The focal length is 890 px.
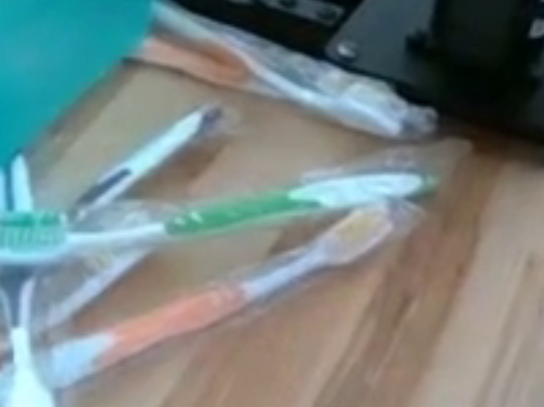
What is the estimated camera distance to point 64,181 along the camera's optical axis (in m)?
0.358

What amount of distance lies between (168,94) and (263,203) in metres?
0.098

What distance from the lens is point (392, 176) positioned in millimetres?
362

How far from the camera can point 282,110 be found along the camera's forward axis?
40.4 cm

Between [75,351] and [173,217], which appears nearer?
[75,351]

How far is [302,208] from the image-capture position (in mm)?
340

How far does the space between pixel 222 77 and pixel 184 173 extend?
6.6 centimetres

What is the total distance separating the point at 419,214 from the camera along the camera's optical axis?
36.2 centimetres

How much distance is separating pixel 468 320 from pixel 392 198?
60mm

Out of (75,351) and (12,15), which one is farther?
(12,15)

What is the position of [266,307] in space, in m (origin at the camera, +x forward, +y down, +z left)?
(0.317, 0.037, 0.001)

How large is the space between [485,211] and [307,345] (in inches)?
4.28

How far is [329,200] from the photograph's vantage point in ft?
1.126

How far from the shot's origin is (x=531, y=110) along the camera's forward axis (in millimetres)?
384

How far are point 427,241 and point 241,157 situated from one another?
0.086 metres

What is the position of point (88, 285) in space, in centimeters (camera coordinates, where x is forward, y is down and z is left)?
(31.2, 2.9, 6.2)

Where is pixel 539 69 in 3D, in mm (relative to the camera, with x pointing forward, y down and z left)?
(405, -61, -123)

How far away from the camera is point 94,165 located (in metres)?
0.367

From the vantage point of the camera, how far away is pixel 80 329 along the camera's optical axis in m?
0.301
